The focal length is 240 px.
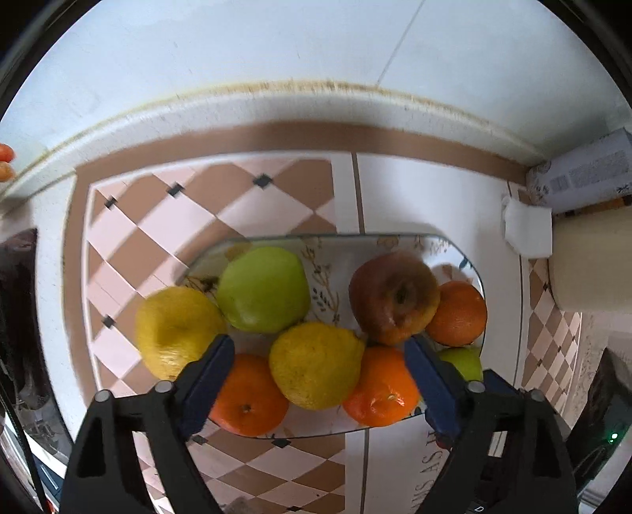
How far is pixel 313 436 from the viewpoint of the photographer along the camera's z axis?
0.162 m

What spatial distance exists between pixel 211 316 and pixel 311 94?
18.4 centimetres

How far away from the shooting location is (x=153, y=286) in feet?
0.582

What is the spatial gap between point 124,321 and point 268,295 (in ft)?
0.534

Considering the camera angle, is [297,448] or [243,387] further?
[297,448]

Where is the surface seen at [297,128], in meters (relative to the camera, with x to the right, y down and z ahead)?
(-0.020, -0.133, 0.200)

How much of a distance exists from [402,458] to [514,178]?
1.289 feet

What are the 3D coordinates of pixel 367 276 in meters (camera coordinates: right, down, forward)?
(0.031, 0.004, 0.153)

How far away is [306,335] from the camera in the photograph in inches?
5.24

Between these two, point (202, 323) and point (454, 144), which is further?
point (454, 144)

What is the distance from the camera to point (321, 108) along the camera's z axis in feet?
0.596

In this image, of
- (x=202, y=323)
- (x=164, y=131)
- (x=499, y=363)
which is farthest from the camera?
(x=499, y=363)

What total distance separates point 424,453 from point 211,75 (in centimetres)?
43.3

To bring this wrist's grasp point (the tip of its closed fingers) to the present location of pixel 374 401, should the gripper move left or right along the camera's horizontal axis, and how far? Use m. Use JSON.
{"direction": "right", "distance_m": 0.038}

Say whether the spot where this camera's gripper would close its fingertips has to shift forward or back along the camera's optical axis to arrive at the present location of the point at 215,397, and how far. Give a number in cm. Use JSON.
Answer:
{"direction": "back", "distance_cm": 4.6}

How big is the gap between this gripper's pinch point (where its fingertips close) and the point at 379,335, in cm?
4.5

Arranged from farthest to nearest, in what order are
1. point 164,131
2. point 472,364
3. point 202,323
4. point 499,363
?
point 499,363 > point 164,131 > point 472,364 > point 202,323

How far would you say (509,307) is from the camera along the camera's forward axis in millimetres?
227

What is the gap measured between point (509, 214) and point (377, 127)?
0.625 ft

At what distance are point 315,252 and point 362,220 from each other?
57 mm

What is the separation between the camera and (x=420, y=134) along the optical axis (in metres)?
0.220

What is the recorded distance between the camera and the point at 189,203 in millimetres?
185

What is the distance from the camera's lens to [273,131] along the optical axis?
197 millimetres

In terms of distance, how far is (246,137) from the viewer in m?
0.194

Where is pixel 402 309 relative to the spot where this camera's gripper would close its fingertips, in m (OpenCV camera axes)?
(0.052, -0.010, 0.009)

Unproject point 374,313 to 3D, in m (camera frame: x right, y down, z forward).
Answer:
(0.035, 0.027, 0.145)

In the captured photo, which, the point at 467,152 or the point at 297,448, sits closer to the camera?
the point at 297,448
